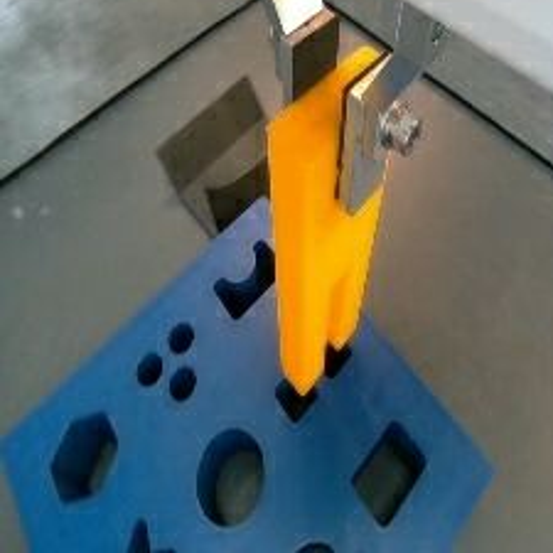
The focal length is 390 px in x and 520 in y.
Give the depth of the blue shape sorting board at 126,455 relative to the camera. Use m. 0.247 m
